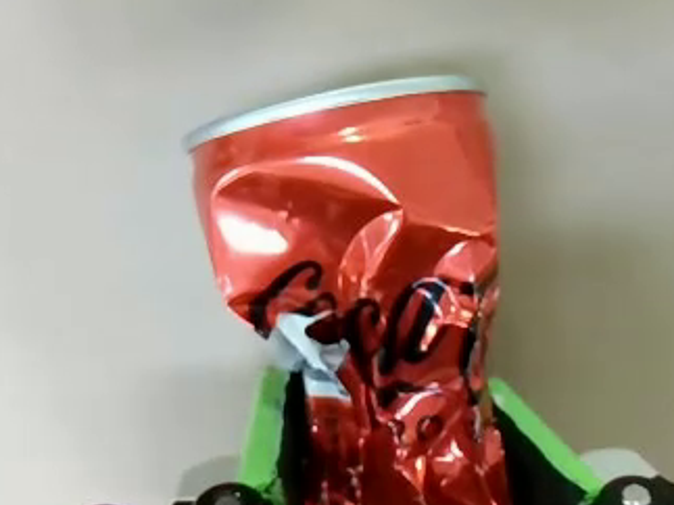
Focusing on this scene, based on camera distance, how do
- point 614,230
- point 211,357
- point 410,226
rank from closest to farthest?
point 410,226
point 614,230
point 211,357

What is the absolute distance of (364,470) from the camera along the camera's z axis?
12.5 centimetres

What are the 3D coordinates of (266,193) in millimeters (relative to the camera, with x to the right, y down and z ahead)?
(-12, -10, 127)

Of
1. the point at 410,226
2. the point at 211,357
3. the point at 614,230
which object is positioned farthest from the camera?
the point at 211,357

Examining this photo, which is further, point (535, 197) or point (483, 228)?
point (535, 197)

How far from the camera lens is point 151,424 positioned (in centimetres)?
17.1

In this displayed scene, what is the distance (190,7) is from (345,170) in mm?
57

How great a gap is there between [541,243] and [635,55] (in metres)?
0.041

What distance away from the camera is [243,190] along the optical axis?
0.129 meters

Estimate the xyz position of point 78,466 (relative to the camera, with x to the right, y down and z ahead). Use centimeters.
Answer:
(-6.4, 5.3, 17.8)

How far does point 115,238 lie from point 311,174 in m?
0.061

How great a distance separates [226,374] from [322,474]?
0.143 feet

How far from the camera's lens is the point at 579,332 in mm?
147

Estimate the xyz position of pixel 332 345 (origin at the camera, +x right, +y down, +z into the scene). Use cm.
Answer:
(-0.1, 1.5, 12.2)

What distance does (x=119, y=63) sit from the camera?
157 millimetres

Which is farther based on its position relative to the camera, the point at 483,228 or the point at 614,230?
the point at 614,230

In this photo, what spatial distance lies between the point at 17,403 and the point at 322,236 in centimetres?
10.4

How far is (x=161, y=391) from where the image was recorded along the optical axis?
0.169 metres

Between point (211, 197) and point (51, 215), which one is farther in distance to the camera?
point (51, 215)

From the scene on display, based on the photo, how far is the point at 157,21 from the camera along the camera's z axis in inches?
6.06

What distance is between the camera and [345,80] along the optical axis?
0.484ft

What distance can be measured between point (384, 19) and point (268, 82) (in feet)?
0.088

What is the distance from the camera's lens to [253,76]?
152 millimetres
